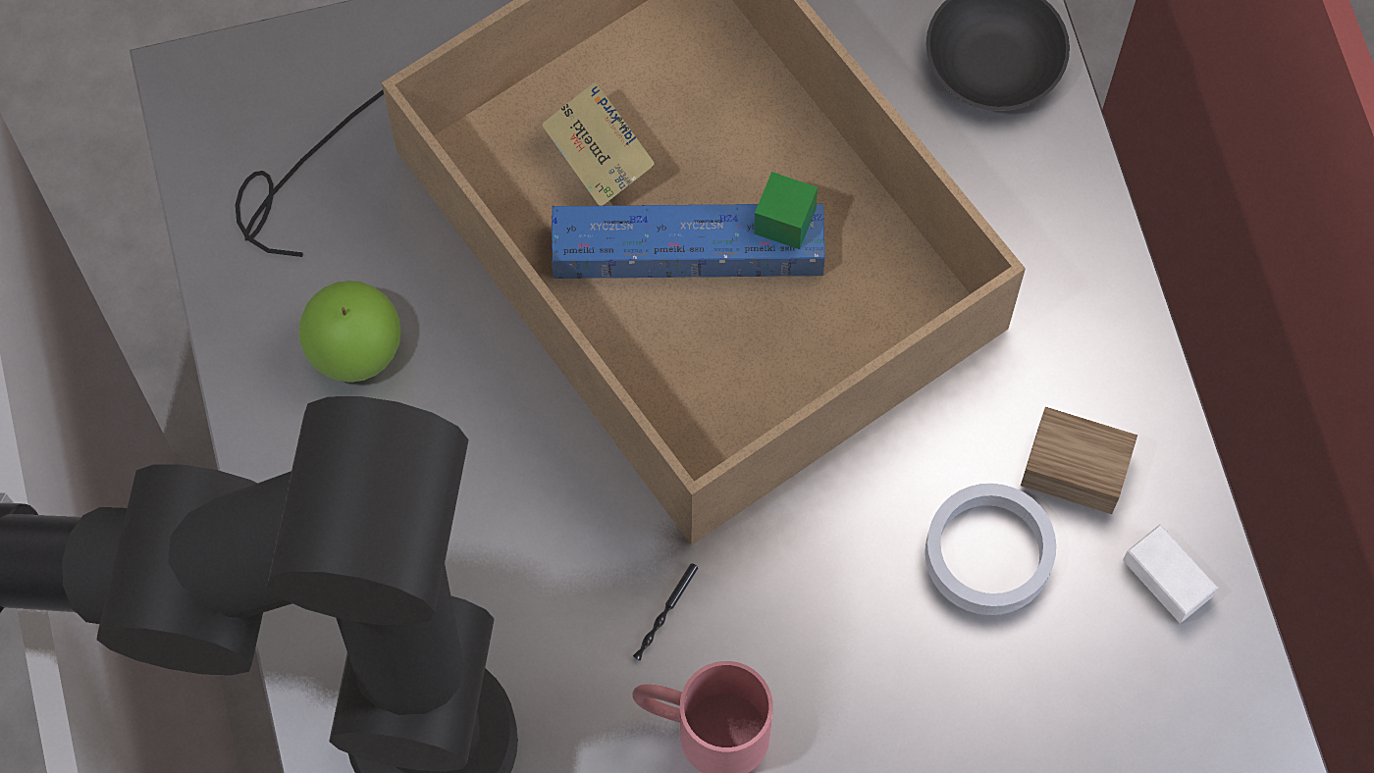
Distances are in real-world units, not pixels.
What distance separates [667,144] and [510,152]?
124 millimetres

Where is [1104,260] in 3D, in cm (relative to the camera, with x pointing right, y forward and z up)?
(32.5, 223.4, 9.8)

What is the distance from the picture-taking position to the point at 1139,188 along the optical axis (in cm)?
286.0

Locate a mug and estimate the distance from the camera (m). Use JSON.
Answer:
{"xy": [717, 716], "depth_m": 2.103}

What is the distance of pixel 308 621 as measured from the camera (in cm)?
213.2

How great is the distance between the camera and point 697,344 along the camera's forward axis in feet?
7.239

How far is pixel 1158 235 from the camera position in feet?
9.295

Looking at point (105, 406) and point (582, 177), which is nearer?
point (582, 177)

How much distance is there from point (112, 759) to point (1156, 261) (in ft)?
4.044

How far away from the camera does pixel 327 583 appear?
154.6cm

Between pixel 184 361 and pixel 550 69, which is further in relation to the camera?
pixel 184 361

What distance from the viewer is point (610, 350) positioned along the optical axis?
2205 millimetres

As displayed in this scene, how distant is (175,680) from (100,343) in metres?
0.325

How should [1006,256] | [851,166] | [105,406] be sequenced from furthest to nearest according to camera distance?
[105,406], [851,166], [1006,256]

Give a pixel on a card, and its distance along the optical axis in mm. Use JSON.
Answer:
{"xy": [598, 144], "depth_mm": 2218}

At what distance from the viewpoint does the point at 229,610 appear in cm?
166.1

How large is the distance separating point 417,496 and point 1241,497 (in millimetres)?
1389

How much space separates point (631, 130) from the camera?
2270 millimetres

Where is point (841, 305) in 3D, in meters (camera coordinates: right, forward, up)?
(0.119, 2.218, 0.062)
